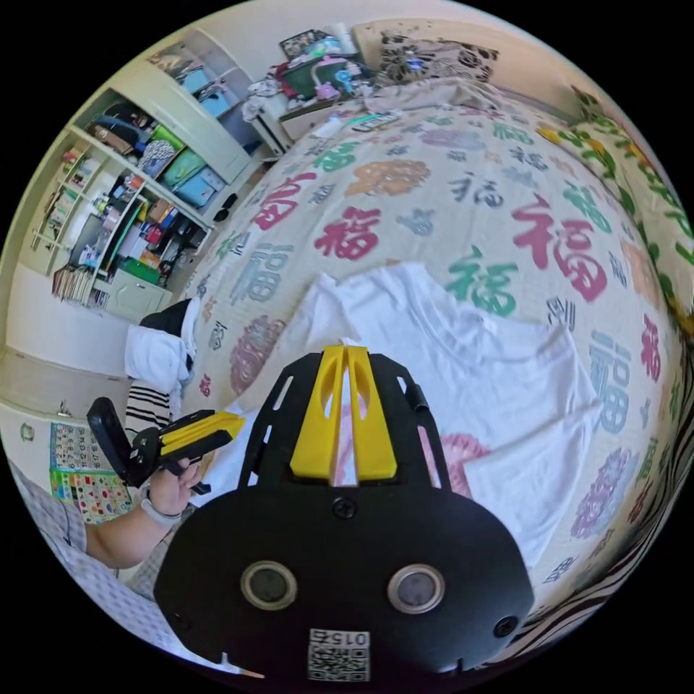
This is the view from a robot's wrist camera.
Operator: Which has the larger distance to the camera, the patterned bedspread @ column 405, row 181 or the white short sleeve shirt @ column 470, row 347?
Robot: The patterned bedspread
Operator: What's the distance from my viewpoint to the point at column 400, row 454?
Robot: 6.2 centimetres
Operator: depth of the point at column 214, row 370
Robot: 41.4 centimetres
